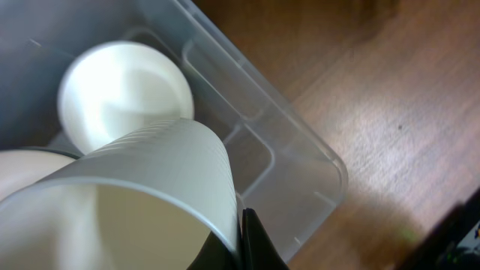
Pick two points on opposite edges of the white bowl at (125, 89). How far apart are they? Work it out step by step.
Real size ≈ 12.1 cm
Edge pixels: (58, 111), (180, 70)
Size in pixels = sqrt((180 - 58)^2 + (111 - 70)^2) = 129 px
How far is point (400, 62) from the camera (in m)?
0.36
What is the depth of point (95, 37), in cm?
28.2
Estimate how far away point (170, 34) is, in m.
0.30
